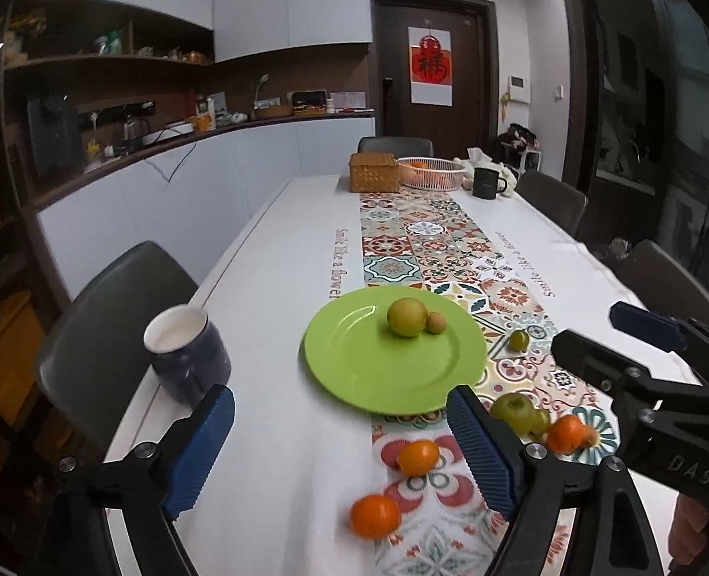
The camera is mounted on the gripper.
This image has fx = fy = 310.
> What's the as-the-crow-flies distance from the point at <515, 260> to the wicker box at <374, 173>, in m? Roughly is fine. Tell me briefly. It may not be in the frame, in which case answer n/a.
Roughly 0.53 m in a straight line.
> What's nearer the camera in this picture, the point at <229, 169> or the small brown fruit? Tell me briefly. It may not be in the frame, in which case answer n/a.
Looks like the small brown fruit.
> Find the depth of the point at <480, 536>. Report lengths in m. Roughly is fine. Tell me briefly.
Close to 0.18 m.
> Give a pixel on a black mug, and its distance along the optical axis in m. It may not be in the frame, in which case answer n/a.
<487, 183>, 0.90 m
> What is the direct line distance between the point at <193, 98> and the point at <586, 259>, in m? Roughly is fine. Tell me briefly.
roughly 2.46 m
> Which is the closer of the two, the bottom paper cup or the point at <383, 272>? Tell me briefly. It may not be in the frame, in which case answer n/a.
n/a
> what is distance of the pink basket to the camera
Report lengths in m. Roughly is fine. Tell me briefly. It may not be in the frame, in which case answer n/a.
0.93 m or so.
